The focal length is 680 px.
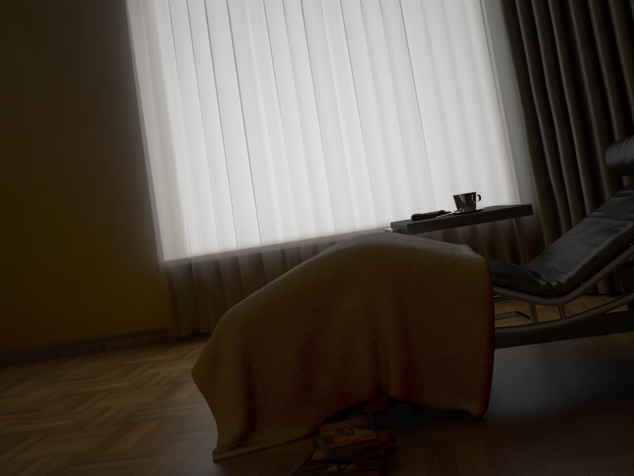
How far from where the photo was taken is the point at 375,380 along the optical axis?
75.1 inches

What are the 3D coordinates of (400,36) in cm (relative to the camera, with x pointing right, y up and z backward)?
(47, 112, -368)

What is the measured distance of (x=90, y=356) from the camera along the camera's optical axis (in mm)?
4043

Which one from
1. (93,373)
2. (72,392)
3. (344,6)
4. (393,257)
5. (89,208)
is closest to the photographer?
(393,257)

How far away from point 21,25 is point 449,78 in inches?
104

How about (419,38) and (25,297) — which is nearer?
(419,38)

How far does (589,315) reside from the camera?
188 cm

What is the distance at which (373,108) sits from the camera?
3747 mm

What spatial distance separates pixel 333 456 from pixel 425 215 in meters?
1.43

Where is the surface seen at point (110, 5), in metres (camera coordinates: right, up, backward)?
(-1.26, 1.41, -3.99)

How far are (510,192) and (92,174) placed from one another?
96.4 inches

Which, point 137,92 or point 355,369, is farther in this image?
point 137,92

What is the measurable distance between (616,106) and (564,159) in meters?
0.36

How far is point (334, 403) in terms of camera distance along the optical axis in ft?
6.47

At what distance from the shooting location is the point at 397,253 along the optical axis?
1931 mm

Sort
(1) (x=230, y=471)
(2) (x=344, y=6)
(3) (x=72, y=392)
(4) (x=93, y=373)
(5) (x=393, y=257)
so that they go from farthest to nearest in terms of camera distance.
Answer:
(2) (x=344, y=6), (4) (x=93, y=373), (3) (x=72, y=392), (5) (x=393, y=257), (1) (x=230, y=471)

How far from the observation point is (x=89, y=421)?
253 centimetres

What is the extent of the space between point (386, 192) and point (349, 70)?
2.36 feet

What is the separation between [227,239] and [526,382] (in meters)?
2.14

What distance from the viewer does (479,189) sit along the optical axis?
12.0ft

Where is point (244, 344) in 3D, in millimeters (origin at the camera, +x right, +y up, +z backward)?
(-208, -303, -1986)

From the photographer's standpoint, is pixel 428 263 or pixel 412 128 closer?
pixel 428 263

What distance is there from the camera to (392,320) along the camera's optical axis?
1904mm
